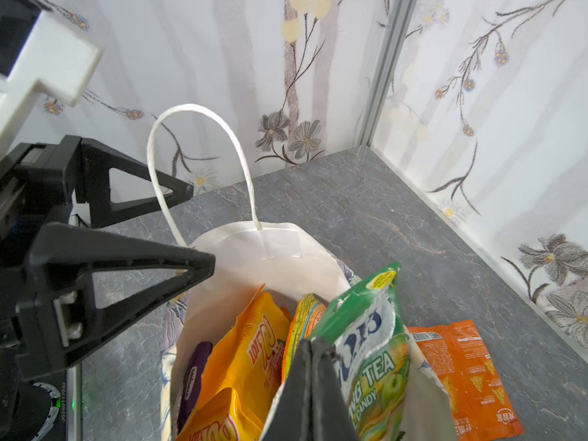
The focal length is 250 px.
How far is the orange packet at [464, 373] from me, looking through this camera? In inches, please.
14.3 inches.
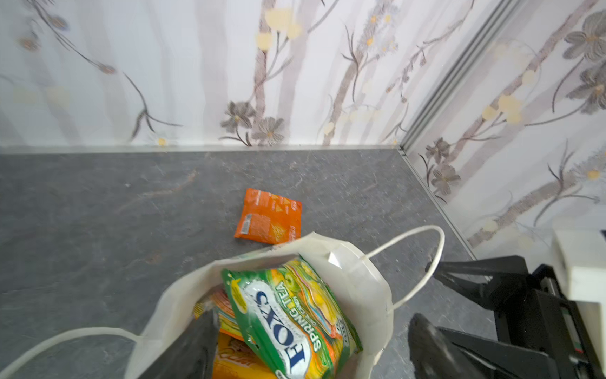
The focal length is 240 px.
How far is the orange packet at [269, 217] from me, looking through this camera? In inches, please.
21.7 inches.
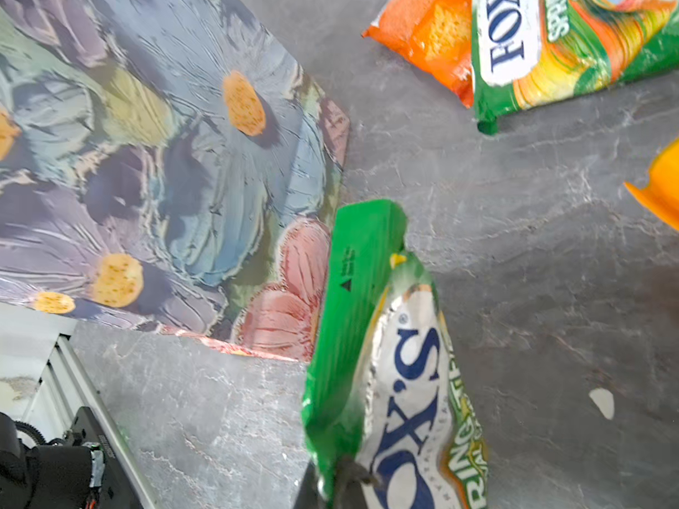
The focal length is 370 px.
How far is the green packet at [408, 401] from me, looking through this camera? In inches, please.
3.8 inches.
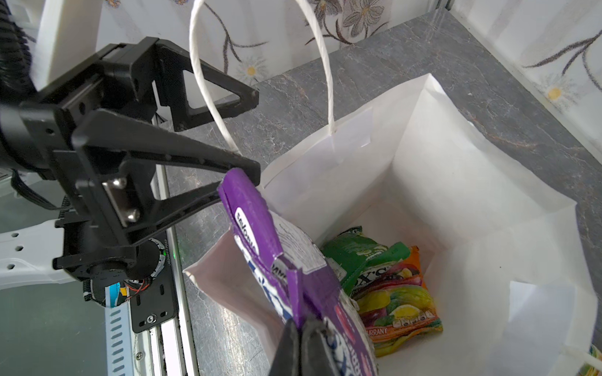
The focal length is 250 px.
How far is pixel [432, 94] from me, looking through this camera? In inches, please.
7.1 inches.
